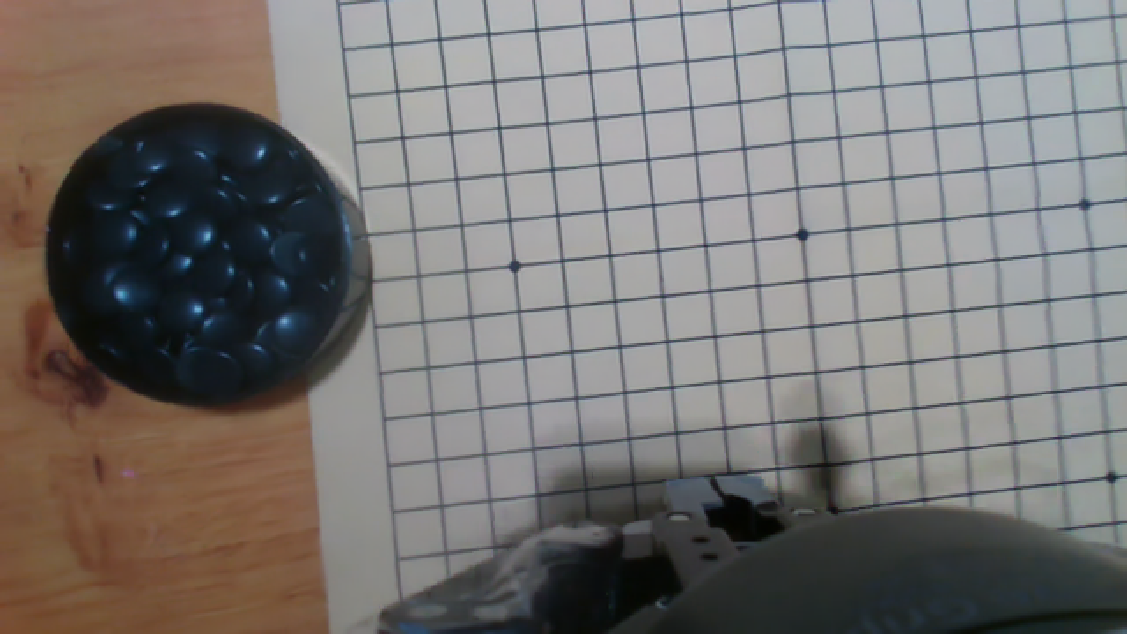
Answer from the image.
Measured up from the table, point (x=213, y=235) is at 36mm.
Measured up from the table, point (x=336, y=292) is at 42mm.
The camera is 391mm above the table.
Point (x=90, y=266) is 40mm above the table.
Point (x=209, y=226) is 36mm above the table.
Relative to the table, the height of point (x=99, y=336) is 39mm.
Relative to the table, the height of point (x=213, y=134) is 37mm.
